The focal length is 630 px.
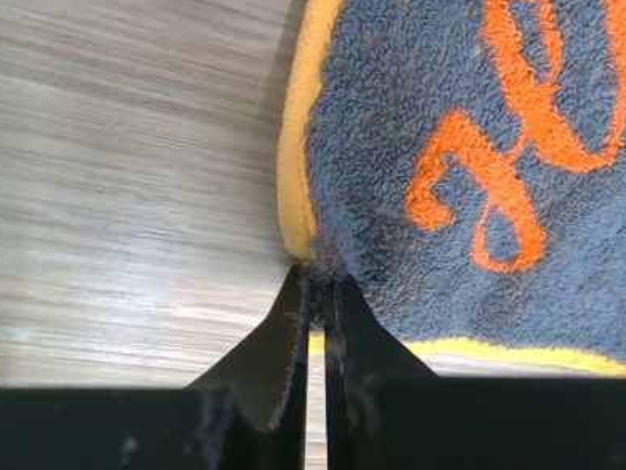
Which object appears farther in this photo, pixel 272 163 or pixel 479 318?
pixel 479 318

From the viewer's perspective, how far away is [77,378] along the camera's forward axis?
0.170m

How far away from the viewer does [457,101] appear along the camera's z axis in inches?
4.79

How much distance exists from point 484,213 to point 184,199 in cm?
6.7

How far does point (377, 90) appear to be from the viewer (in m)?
0.119

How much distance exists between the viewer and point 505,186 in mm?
138

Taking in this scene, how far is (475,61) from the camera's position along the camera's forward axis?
4.57 inches

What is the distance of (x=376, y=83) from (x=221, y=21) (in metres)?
0.031

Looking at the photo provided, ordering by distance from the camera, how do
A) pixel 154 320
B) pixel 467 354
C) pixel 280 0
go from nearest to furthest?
pixel 280 0
pixel 154 320
pixel 467 354

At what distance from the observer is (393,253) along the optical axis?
0.145 m

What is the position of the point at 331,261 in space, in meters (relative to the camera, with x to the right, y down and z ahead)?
(0.004, 0.006, 0.146)

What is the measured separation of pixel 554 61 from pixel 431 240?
4.8 centimetres

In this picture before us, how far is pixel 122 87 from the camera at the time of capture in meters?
0.112

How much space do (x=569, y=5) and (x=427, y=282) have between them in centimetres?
7.1

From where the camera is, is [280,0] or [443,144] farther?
[443,144]

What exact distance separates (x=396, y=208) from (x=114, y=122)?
0.200ft

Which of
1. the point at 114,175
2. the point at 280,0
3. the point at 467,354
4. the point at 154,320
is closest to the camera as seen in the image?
the point at 280,0

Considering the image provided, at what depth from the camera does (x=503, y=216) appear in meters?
0.145

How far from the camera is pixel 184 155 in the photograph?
0.408ft

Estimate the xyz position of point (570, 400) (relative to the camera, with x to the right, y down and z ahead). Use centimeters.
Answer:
(1.4, 0.9, 3.4)

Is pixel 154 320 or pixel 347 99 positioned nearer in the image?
pixel 347 99

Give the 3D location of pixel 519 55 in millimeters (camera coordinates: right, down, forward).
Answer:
(39, -34, 116)

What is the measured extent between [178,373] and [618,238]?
4.79 inches
